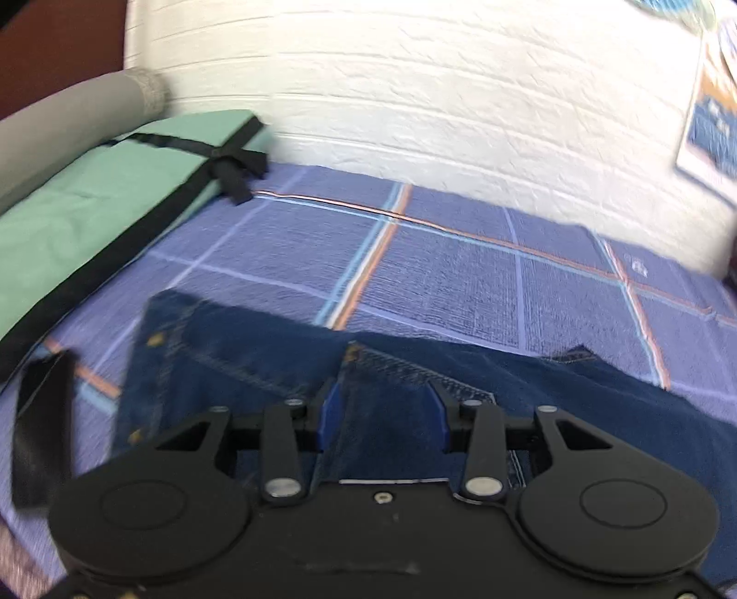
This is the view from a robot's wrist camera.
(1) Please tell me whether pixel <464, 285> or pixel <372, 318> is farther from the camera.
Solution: Pixel <464, 285>
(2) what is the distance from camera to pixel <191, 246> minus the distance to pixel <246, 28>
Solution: -2.4 inches
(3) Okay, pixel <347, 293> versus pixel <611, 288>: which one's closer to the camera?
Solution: Pixel <347, 293>
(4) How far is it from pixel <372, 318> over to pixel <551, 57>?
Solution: 18.5 inches
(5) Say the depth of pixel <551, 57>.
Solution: 14.3 inches
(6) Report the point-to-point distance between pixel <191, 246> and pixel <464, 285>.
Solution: 12.4 inches
